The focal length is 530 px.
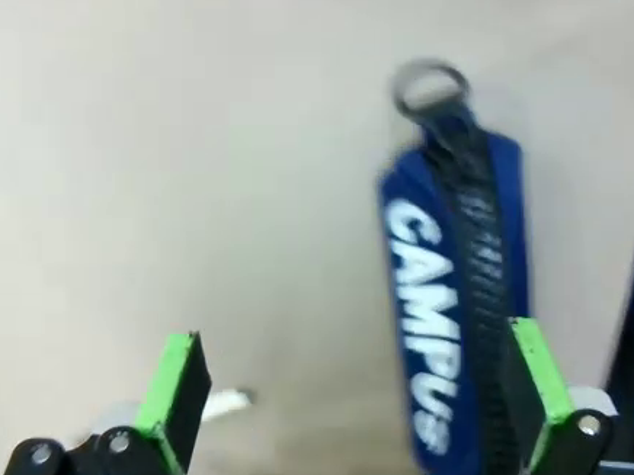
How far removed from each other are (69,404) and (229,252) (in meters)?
0.168

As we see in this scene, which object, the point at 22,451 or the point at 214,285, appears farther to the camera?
the point at 214,285

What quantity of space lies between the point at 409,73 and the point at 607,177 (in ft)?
0.502

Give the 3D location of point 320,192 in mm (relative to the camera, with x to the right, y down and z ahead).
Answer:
(2, -28, 326)

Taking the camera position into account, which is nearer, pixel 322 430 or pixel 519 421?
pixel 519 421

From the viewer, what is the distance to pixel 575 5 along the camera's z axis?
1.021 feet

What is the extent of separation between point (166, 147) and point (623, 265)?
12.54 inches

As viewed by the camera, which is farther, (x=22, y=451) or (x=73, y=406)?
(x=73, y=406)

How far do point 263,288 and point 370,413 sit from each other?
0.108 metres

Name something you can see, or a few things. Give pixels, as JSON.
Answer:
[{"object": "case", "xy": [452, 298]}]

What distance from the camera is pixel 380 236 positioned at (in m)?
0.327

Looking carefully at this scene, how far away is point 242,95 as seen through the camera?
323 millimetres

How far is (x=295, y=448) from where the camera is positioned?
0.338m

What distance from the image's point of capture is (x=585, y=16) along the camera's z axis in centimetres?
31.2

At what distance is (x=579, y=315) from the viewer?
327 millimetres

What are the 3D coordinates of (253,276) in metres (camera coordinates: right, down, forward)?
(-0.040, 0.025, 0.331)

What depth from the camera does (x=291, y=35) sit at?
1.045 feet

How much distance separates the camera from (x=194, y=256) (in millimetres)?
331
